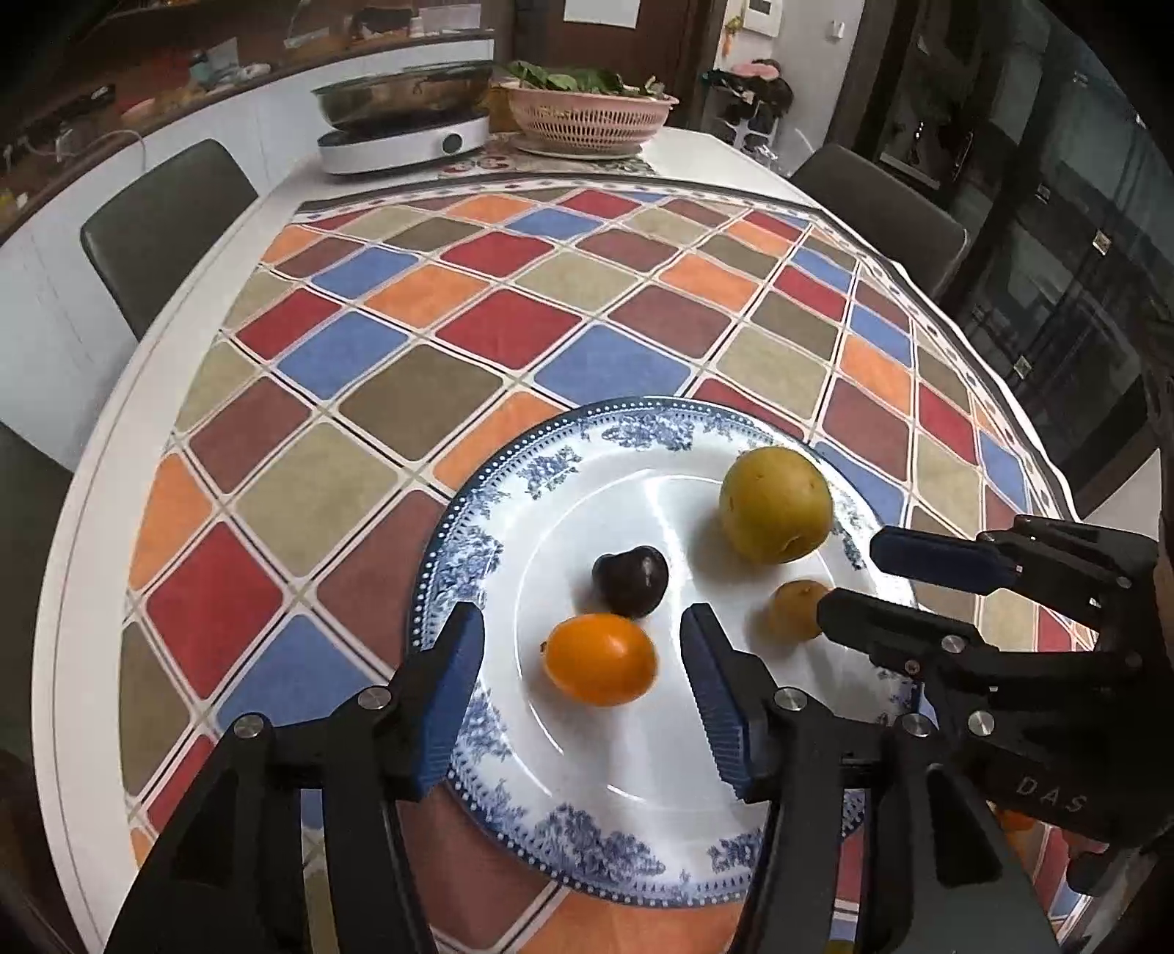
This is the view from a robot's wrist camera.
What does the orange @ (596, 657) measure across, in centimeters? Best guess: 3.6 centimeters.
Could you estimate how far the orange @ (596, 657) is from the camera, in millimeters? Close to 134 millimeters.
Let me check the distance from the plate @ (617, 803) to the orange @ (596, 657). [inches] About 2.2 inches, straight-line.
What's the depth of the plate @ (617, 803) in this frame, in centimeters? About 12.8 centimeters from the camera.
